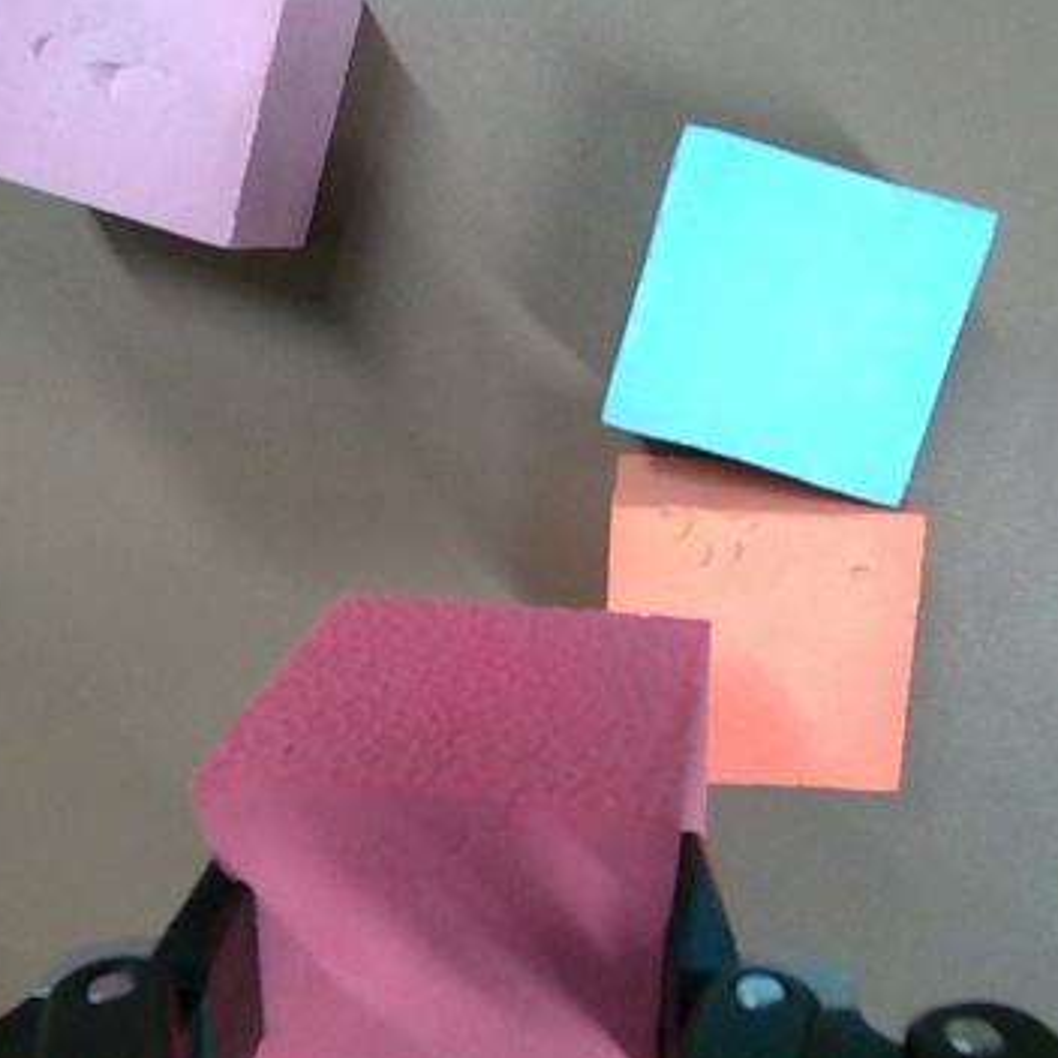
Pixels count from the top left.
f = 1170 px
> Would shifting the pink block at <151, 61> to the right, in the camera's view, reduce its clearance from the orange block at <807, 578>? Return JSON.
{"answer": "yes"}
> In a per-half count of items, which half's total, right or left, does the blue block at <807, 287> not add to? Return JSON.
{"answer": "left"}
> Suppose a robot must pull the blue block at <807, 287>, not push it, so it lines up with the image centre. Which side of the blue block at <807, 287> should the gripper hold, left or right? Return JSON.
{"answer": "left"}
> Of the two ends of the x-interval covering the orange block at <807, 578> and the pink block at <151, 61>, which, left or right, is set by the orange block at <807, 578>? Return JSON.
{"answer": "right"}
